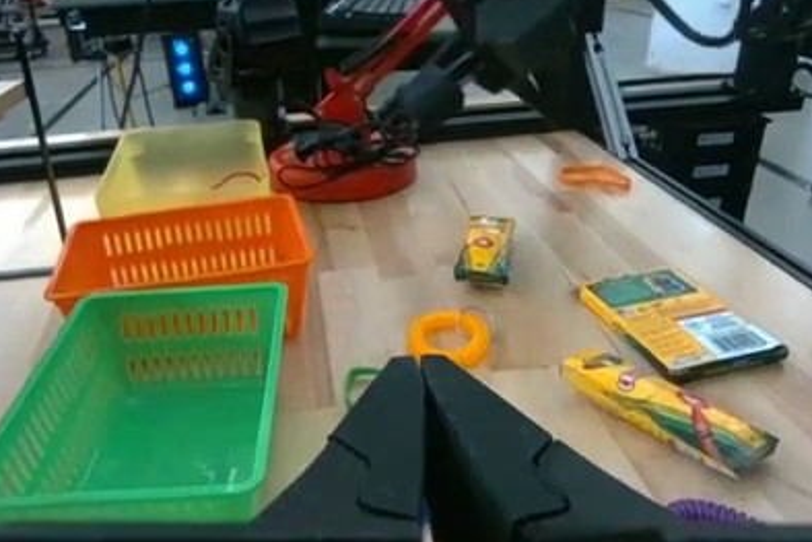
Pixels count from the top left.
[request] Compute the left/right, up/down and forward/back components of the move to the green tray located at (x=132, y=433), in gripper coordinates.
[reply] 13 centimeters to the left, then 15 centimeters down, then 20 centimeters forward
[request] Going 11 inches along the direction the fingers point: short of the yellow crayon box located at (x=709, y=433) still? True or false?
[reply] False
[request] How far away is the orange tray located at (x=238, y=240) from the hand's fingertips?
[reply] 38 centimeters
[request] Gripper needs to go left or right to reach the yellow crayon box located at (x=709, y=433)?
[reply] Right
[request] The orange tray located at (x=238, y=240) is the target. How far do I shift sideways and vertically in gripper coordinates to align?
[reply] 10 centimeters to the left, then 9 centimeters down
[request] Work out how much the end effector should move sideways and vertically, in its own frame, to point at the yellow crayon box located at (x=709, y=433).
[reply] 14 centimeters to the right, then 12 centimeters down
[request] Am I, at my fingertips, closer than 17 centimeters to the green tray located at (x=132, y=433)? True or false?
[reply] False
